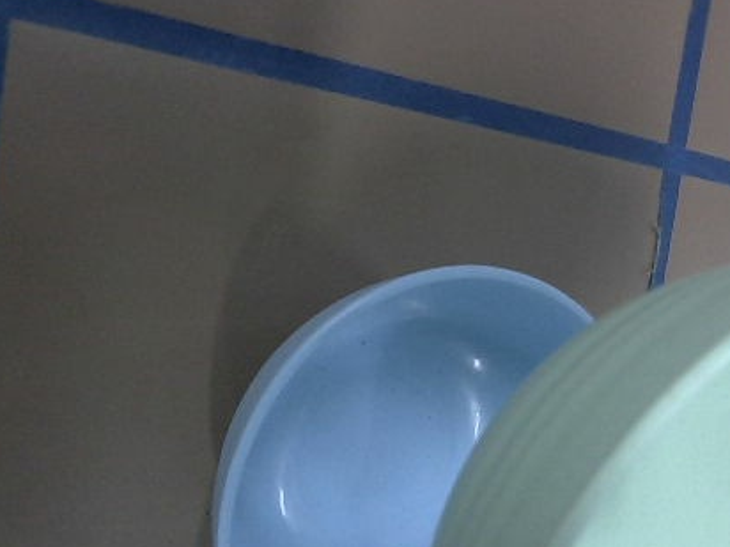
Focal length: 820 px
What is the distance between the blue bowl at [360, 478] and the surface at [459, 107], measured point to point, in m? Leave out the unit.
0.126
What is the distance between the green bowl at [714, 496] and the surface at [610, 275], measured point to point, in m? Leave out the unit.
0.160
What is the distance between the surface at [677, 392] and the surface at [66, 218], measured point to point, in m? Leave out the unit.
0.172
What is the distance between the surface at [241, 176] and the surface at [247, 296], measured point to point, in m? Leave out the unit.
0.036
Which is farther away in this picture, the blue bowl at [360, 478] or the green bowl at [714, 496]?
blue bowl
Estimate the camera's range to the surface at [610, 275]. Give it in m. Leave out the unit.
0.310
Checking: how far is the surface at [241, 176] from my camera right now, in m? Leave out the unit.
0.244
